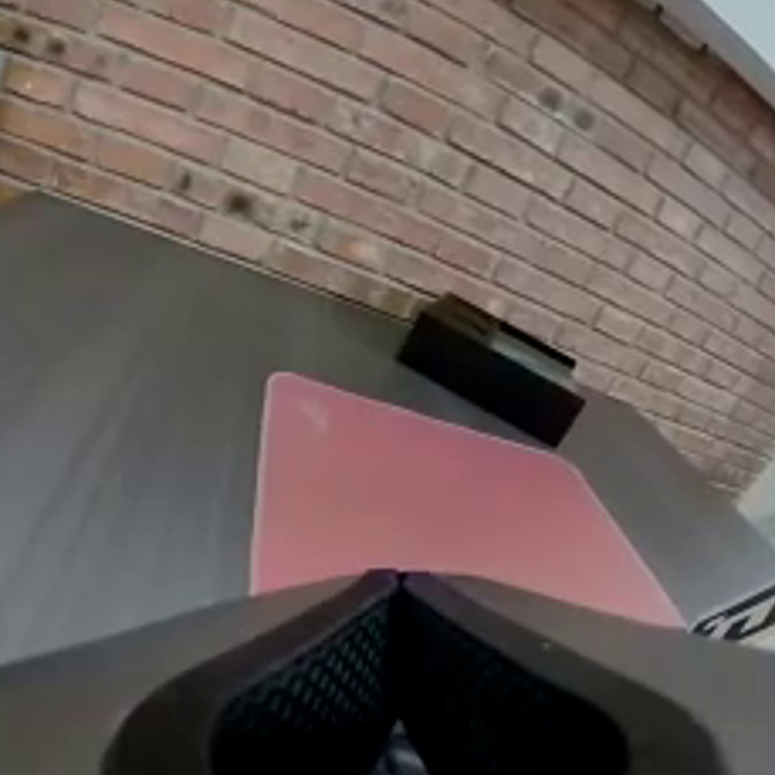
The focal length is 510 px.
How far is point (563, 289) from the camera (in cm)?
90.0
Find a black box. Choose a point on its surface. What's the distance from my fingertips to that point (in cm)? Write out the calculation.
Where the fingertips would meet: pixel (427, 563), depth ≈ 11.0 cm
Black box: pixel (461, 346), depth ≈ 66.3 cm
Ahead = object depth − fingertip depth = 66.3 − 11.0 = 55.3 cm
Right of the fingertips ≈ 8.3 cm
Down from the fingertips ≈ -3.1 cm
Distance = √(ahead² + right² + down²) = √(55.3² + 8.3² + (-3.1)²) = 56.0 cm
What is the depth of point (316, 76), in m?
0.69
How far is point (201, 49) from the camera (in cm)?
64.3
